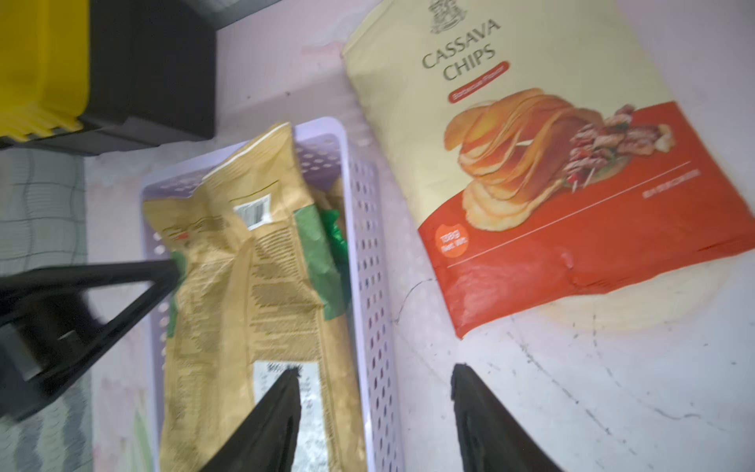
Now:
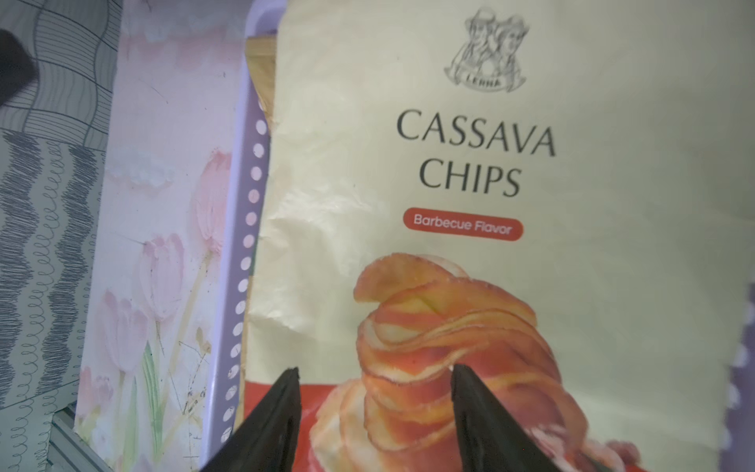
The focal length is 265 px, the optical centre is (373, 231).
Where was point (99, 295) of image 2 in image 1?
[97, 382]
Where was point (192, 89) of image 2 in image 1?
[137, 215]
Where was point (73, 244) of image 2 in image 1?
hidden
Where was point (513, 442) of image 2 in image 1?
on the gripper
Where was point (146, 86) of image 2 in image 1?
[108, 217]
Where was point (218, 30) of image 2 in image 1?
[146, 172]
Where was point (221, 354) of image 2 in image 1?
[157, 399]
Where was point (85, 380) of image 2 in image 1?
[96, 455]
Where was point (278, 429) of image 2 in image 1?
on the gripper
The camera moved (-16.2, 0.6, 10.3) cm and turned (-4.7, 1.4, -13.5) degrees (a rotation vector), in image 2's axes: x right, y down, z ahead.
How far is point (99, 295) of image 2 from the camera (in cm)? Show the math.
Match in image 1: (97, 382)
Lens distortion: small, but non-square pixels can throw off triangulation
Depth ~ 37.3 cm
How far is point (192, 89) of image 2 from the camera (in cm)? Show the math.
Match in image 1: (137, 215)
Lens distortion: small, but non-square pixels can throw off triangulation
Depth ~ 30.9 cm
